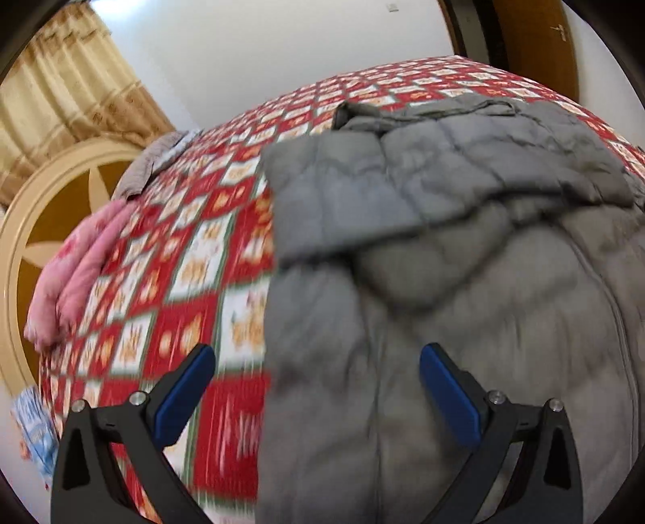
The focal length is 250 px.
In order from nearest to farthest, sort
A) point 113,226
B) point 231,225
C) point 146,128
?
point 231,225 → point 113,226 → point 146,128

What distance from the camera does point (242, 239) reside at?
0.919ft

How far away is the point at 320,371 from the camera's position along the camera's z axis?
0.371ft

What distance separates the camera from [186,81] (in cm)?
149.0

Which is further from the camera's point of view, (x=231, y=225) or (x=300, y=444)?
(x=231, y=225)

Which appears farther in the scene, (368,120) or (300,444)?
(368,120)

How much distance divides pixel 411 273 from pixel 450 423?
79 mm

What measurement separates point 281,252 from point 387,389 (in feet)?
0.354

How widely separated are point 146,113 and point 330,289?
1939mm

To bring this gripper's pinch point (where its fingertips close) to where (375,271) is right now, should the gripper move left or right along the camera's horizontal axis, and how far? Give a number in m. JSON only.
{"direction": "right", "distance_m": 0.034}

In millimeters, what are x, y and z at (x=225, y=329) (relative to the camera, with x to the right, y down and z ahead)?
(-78, 48, 202)

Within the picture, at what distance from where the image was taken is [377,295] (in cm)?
14.0

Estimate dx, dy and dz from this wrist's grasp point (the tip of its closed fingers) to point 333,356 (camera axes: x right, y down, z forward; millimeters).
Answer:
(9, 5, -17)

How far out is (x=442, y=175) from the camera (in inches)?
6.02

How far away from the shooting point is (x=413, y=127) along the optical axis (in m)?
0.212

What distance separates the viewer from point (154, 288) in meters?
0.289

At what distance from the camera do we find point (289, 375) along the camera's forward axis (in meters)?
0.122

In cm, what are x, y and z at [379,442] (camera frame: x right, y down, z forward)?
(2.8, 7.3, 8.7)

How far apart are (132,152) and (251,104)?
1.154 meters

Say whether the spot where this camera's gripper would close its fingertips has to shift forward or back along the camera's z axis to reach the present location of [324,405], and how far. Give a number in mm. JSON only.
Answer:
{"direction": "back", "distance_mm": 25}

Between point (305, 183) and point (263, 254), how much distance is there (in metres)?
0.090

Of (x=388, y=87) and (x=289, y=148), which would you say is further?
(x=388, y=87)

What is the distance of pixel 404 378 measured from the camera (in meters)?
0.099

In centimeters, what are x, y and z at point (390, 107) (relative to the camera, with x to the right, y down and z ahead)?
(13.8, -30.9, 36.3)

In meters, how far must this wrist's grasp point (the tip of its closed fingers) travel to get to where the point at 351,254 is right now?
0.055

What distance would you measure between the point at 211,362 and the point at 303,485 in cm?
7.4

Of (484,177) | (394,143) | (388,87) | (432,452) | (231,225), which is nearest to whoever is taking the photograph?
(432,452)
